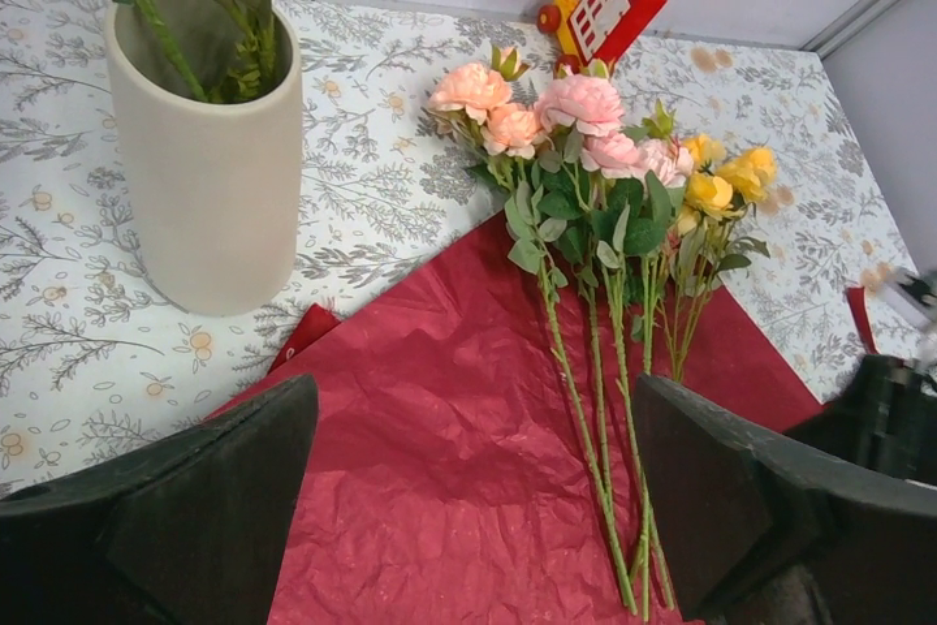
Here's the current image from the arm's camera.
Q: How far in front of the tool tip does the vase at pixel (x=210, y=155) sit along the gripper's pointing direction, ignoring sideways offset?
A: 4.7 inches ahead.
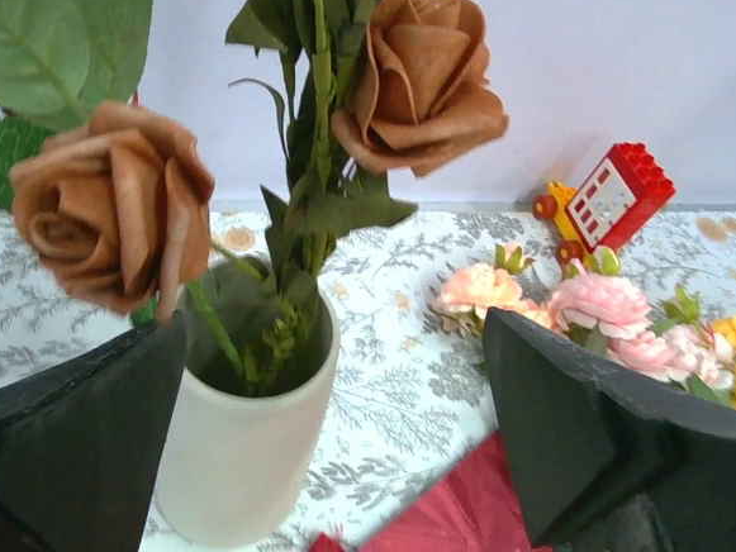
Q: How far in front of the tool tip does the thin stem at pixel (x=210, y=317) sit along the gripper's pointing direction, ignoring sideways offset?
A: 1.8 inches ahead.
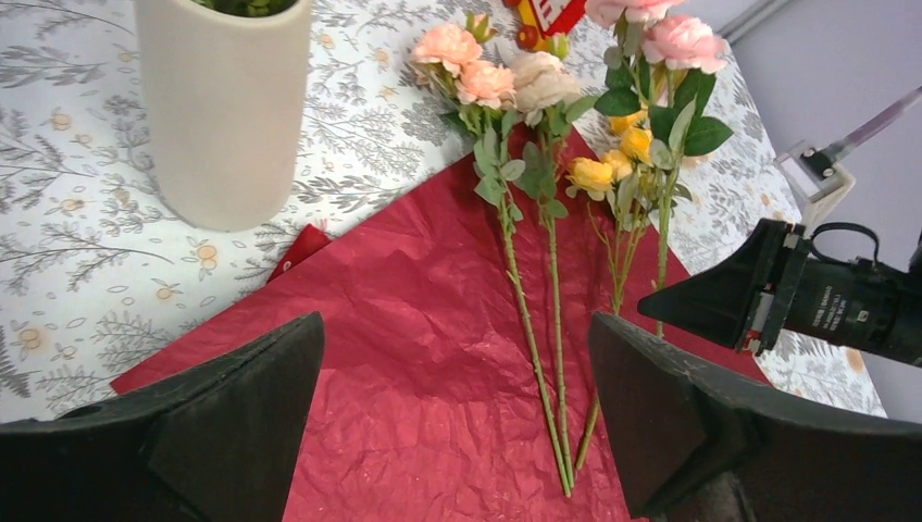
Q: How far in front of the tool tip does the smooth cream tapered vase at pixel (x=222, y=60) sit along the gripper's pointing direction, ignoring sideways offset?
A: 4.9 inches ahead.
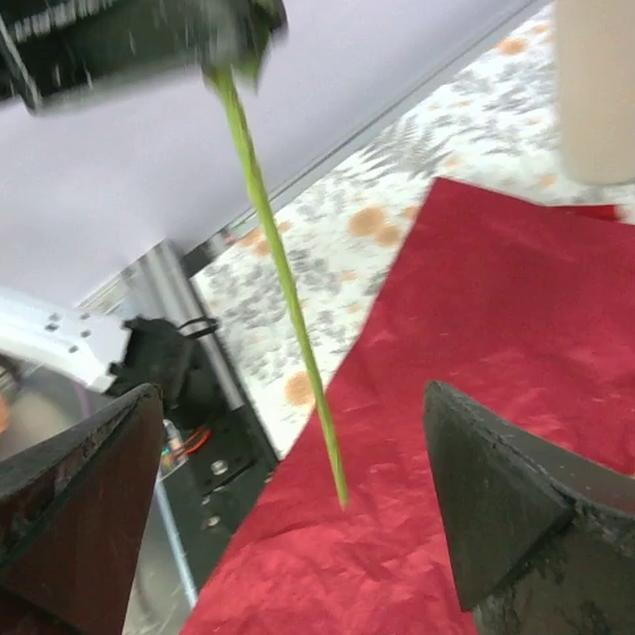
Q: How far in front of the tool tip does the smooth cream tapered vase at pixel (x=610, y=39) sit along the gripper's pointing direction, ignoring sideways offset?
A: 14.5 inches ahead.
